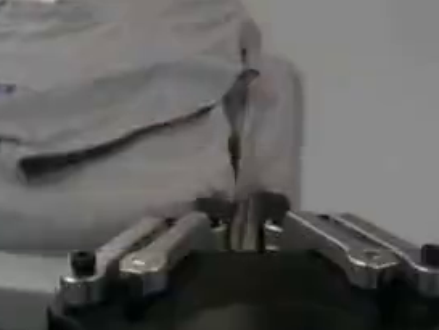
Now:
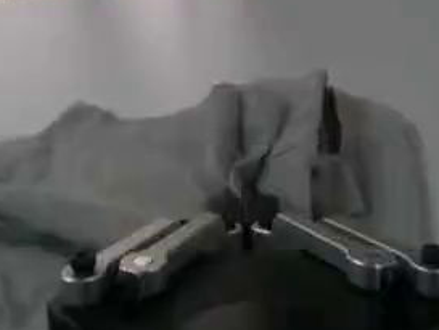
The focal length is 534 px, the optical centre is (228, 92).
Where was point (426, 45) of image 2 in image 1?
[296, 17]
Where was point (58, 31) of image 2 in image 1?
out of view
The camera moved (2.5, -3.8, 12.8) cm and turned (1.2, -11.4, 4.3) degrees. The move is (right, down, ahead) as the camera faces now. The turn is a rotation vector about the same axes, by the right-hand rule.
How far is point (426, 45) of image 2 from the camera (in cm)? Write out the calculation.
Match in image 1: (296, 17)
Lens distortion: small
Without the rotation = (296, 17) rotated by (-1.2, 11.4, -4.3) degrees = (402, 16)
Disparity in y = 16 - 45 = -29 px
Pixels from centre = 16 - 92 = -76 px
Depth = (focal length * move down - pixels from centre * move ahead) / disparity = (534 * (-3.8) - (-76) * 12.8) / (-29) = (-2029.2 - (-972.8)) / (-29) = -1056.4 / (-29) = 36.4 cm
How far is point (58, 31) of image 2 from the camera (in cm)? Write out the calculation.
Match in image 1: out of view, so can't triangulate
Estimated depth: about 55.1 cm
